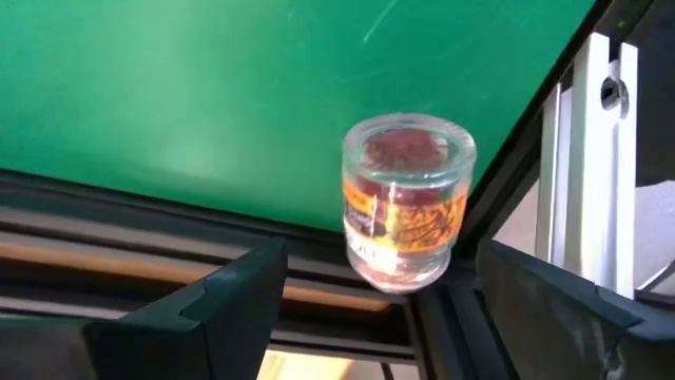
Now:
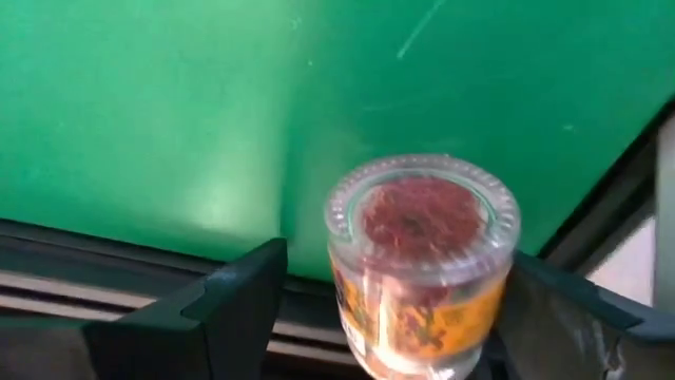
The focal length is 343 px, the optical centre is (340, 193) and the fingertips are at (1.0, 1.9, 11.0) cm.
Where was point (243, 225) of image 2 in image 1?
[231, 175]
